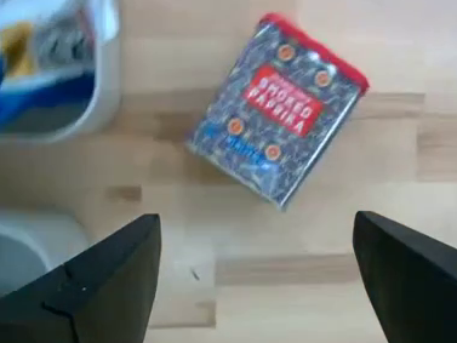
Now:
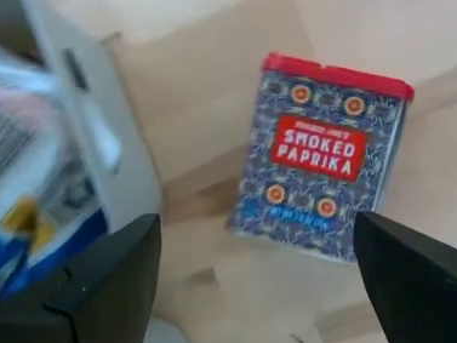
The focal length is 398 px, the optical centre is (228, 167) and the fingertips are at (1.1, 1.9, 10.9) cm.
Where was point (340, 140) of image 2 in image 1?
[302, 102]
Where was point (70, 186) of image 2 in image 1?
[64, 39]
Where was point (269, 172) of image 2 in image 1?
[236, 107]
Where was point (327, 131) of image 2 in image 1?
[295, 91]
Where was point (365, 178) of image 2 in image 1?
[310, 139]
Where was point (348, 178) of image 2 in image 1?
[297, 135]
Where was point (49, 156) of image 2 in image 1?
[60, 0]
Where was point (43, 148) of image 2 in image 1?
out of view
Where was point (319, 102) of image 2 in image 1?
[297, 65]
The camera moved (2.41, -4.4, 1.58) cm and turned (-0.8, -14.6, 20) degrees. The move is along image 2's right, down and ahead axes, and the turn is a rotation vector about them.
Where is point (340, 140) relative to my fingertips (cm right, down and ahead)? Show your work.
Match in image 1: (302, 102)
Lens distortion: small
Corrected for the turn = (302, 102) rotated by (0.8, 14.6, -20) degrees = (382, 50)
Disparity in y = 50 - 140 = -90 px
Pixels from centre = 50 - 167 = -117 px
Depth = (focal length * move down - pixels from centre * move ahead) / disparity = (398 * (-4.4) - (-117) * 1.58) / (-90) = (-1751.2 - (-184.86)) / (-90) = -1566.34 / (-90) = 17.4 cm
Right of the camera = (x - centre x) * depth / focal length = (340 - 228) * 17.4 / 398 = 4.9 cm
Down from the camera = (y - centre y) * depth / focal length = (140 - 167) * 17.4 / 398 = -1.2 cm
Offset = (right, down, depth) - fingertips = (4.9, -1.2, 17.4) - (1.1, 1.9, 10.9) = (3.8, -3.1, 6.5) cm
If I closed now, would that point be between the fingertips? no
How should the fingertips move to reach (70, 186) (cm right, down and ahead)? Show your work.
Match in image 1: (64, 39)
Lens distortion: small
Corrected for the turn = (64, 39) rotated by (0.8, 14.6, -20) degrees = (140, 86)
Disparity in y = 86 - 186 = -100 px
Pixels from centre = 86 - 167 = -81 px
Depth = (focal length * move down - pixels from centre * move ahead) / disparity = (398 * (-4.4) - (-81) * 1.58) / (-100) = (-1751.2 - (-127.98)) / (-100) = -1623.22 / (-100) = 16.2 cm
Right of the camera = (x - centre x) * depth / focal length = (70 - 228) * 16.2 / 398 = -6.4 cm
Down from the camera = (y - centre y) * depth / focal length = (186 - 167) * 16.2 / 398 = 0.8 cm
Offset = (right, down, depth) - fingertips = (-6.4, 0.8, 16.2) - (1.1, 1.9, 10.9) = (-7.5, -1.1, 5.3) cm
If I closed now, would that point be between the fingertips? no
